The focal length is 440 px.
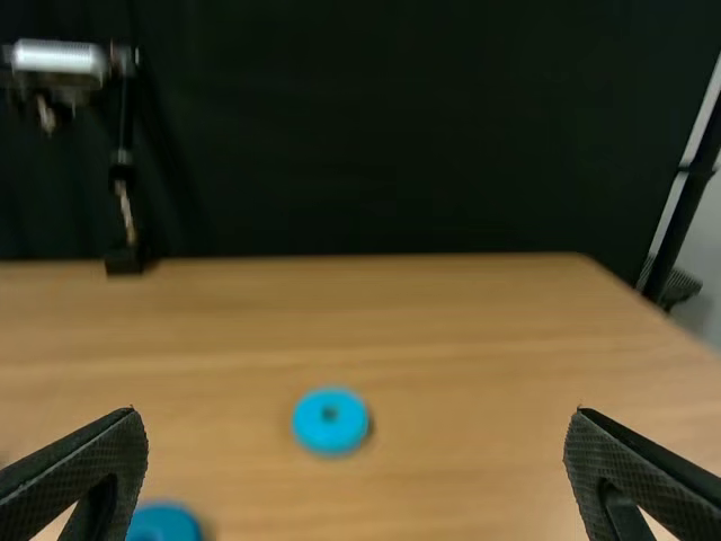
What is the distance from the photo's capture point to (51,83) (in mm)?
455

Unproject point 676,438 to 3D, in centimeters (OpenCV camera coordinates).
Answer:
(27.8, 14.3, 37.2)

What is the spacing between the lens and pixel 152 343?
1.535 feet

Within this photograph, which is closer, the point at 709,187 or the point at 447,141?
the point at 447,141

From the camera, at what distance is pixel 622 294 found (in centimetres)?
59.5

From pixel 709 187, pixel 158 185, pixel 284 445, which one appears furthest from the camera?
pixel 709 187

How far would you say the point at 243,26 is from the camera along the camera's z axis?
0.605 m

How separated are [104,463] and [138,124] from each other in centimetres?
68.3

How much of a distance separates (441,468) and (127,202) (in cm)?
51.9

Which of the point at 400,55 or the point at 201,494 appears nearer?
the point at 201,494

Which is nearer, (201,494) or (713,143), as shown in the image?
(201,494)

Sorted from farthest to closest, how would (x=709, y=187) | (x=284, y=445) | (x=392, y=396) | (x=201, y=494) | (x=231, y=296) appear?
(x=709, y=187) > (x=231, y=296) > (x=392, y=396) > (x=284, y=445) > (x=201, y=494)

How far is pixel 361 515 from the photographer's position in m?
0.304

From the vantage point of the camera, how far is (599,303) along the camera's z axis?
57.1 cm

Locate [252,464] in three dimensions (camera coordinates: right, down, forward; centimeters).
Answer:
(-7.8, 15.0, 33.9)

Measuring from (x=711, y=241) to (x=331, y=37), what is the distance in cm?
86.5

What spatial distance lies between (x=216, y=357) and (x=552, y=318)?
39.6 centimetres

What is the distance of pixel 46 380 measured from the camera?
41.2 cm

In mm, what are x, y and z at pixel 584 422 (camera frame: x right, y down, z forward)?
(46, 30, 87)

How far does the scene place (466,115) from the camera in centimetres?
67.9

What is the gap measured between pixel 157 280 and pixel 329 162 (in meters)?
0.311

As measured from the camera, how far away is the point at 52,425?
365mm

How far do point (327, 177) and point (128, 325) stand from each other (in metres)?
0.367
